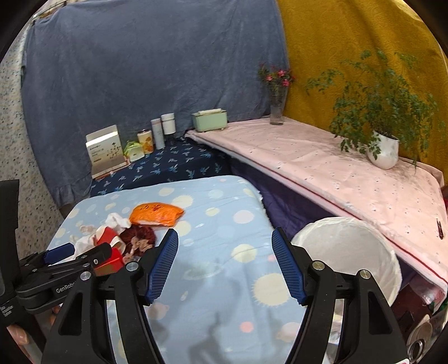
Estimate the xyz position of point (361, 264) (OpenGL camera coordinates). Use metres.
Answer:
(0.344, -0.194, -0.304)

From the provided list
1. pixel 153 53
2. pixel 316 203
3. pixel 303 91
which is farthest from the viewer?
pixel 303 91

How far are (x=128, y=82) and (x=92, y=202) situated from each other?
0.686 metres

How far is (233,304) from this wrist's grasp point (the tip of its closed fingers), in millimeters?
173

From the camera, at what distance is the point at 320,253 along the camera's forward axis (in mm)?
378

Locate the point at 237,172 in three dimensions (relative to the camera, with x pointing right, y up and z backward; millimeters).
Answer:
(67, 85, -939)

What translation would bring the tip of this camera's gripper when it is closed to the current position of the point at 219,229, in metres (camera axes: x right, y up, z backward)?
(-0.013, -0.054, -0.243)

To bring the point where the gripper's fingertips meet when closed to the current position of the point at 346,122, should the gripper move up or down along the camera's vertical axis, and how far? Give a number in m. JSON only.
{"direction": "up", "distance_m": 0.277}

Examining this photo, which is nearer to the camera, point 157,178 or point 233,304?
point 233,304

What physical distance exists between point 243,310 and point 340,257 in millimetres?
318

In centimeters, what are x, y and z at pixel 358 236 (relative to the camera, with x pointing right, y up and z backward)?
(31.7, -11.6, -31.3)

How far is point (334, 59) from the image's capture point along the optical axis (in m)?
0.612

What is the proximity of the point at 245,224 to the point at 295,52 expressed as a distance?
1099 mm

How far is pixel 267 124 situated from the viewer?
1.109 metres

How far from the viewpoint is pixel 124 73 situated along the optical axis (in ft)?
2.242

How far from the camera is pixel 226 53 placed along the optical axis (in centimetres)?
88.8

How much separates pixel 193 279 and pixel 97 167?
85.6 cm

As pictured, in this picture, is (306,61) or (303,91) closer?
(306,61)

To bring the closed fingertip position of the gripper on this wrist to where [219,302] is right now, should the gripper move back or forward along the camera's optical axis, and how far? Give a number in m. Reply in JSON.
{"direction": "forward", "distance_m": 0.100}

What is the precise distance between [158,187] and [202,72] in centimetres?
81.4

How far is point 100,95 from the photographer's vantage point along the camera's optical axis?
0.674 metres

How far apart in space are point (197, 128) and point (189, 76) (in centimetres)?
35.0

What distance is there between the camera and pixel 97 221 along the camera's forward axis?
1.352 ft

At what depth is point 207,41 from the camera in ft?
2.610

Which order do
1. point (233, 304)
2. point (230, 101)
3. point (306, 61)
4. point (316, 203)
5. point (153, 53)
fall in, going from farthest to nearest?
1. point (230, 101)
2. point (306, 61)
3. point (153, 53)
4. point (316, 203)
5. point (233, 304)

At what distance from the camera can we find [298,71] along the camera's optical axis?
2.834 feet
